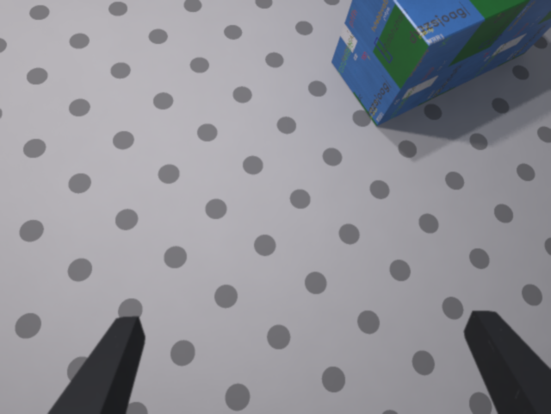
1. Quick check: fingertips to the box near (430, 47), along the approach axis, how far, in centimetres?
Approximately 15.2 centimetres.
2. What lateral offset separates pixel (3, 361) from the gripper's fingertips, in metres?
Best guess: 0.171 metres to the left.
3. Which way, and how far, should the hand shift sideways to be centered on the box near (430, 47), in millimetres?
81 millimetres to the right, roughly.
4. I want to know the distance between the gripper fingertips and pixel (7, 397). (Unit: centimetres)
That's about 20.6 centimetres.
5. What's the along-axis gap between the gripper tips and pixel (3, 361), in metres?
Around 0.056 metres to go.
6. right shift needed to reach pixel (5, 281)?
No
